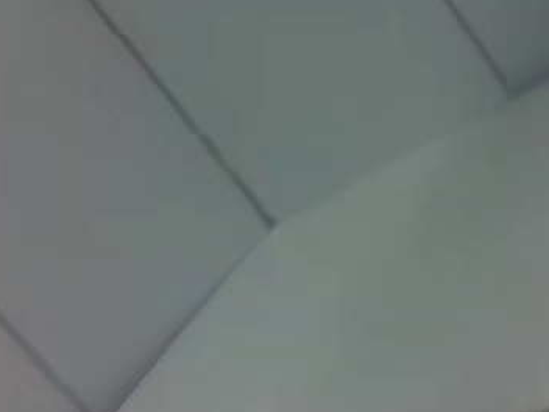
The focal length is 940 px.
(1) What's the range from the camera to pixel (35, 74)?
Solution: From the lens, pixel (35, 74) is about 116.2 centimetres away.
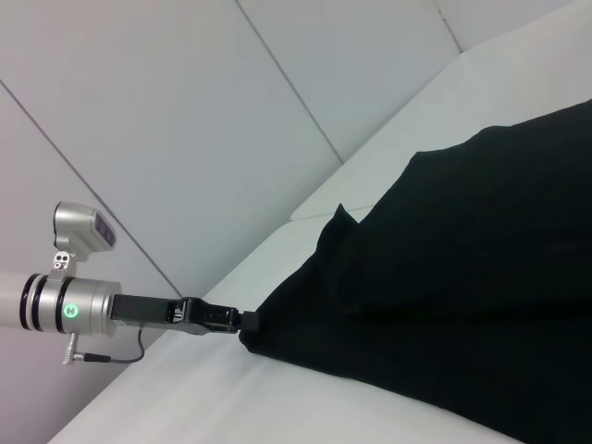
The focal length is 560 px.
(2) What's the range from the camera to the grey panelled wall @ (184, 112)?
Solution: From the lens, the grey panelled wall @ (184, 112) is about 97.7 centimetres away.
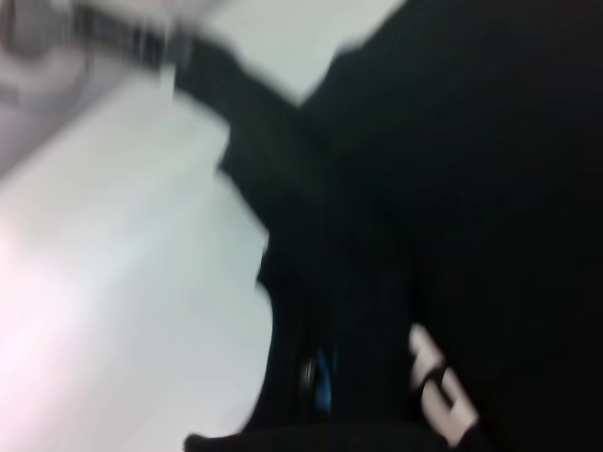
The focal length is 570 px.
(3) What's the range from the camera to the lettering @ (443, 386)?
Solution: From the lens, the lettering @ (443, 386) is about 30.6 centimetres away.
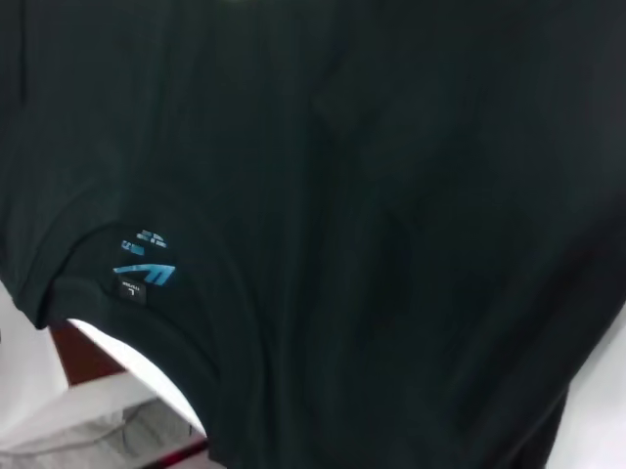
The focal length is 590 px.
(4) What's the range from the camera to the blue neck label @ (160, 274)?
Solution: From the lens, the blue neck label @ (160, 274) is about 32.1 centimetres away.
